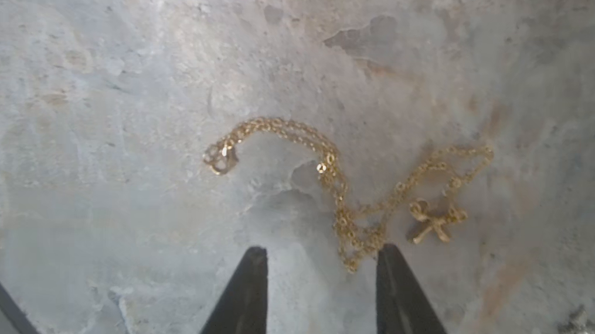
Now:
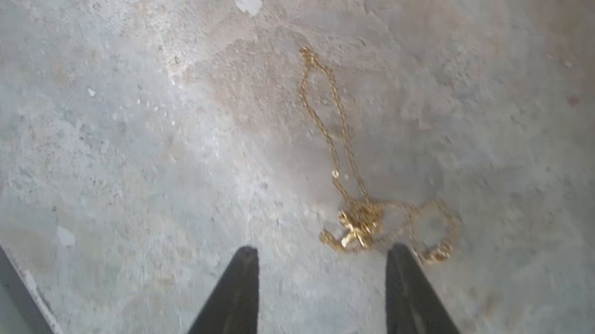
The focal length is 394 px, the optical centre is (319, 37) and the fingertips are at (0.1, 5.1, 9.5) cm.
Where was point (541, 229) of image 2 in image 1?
[574, 11]
